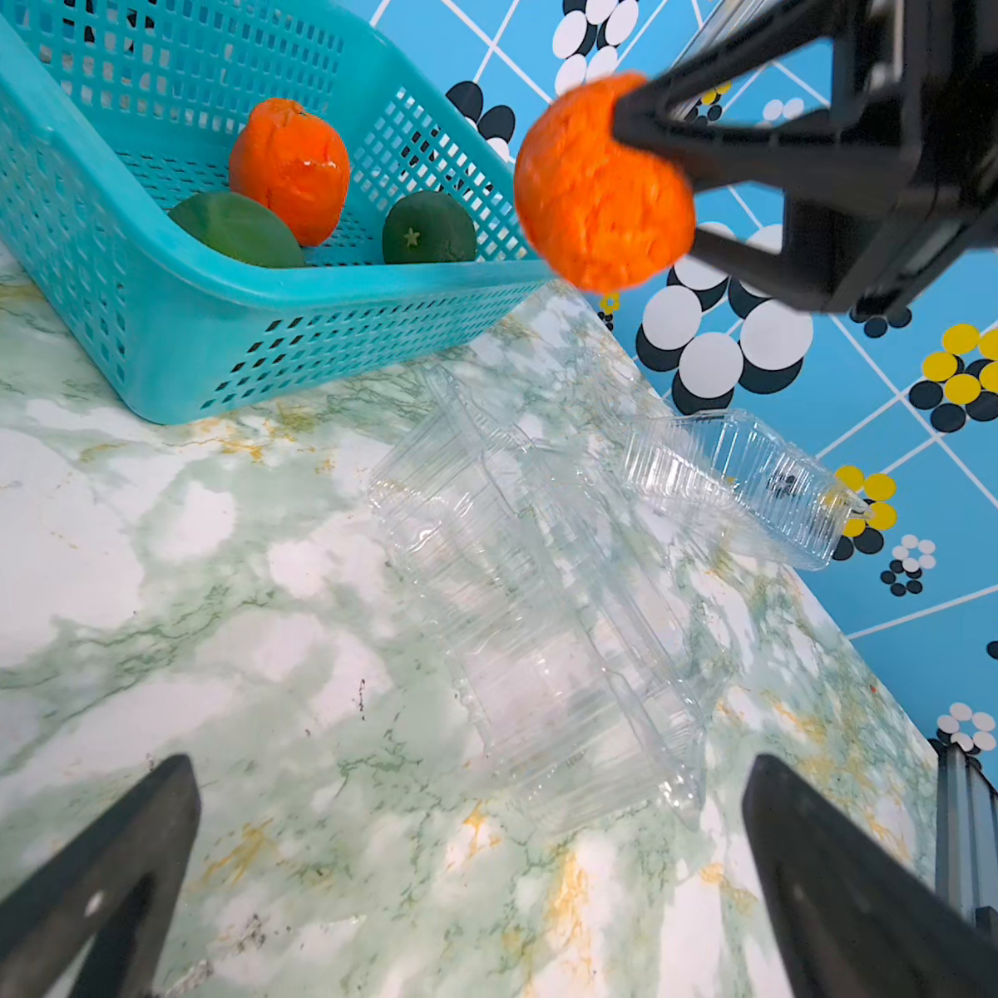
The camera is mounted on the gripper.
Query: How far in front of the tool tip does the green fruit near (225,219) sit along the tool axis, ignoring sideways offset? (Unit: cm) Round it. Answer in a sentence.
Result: The gripper's remaining advance to be level with the green fruit near (225,219) is 20 cm.
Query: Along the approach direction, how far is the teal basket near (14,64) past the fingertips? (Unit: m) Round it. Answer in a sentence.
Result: For the fingertips to be even with the teal basket near (14,64), the arm must advance 0.13 m.
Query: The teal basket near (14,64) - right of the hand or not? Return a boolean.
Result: false
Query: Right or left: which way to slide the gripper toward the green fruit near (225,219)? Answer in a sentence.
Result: Aligning the TCP with the green fruit near (225,219) requires a shift to the left.
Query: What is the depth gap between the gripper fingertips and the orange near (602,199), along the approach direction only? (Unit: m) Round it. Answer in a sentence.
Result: The orange near (602,199) lies ahead of the gripper tips, along the gripper axis, by 0.13 m.
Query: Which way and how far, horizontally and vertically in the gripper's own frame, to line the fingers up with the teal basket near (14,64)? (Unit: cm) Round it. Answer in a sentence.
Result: The sideways and vertical offset from the gripper's axis to the teal basket near (14,64) is 13 cm to the left and 11 cm up.
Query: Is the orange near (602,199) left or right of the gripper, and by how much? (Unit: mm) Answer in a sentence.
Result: Relative to the jaws, the side-to-side position of the orange near (602,199) is 44 mm to the right.
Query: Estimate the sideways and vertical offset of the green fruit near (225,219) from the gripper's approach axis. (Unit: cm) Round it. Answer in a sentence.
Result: The sideways and vertical offset from the gripper's axis to the green fruit near (225,219) is 10 cm to the left and 7 cm up.
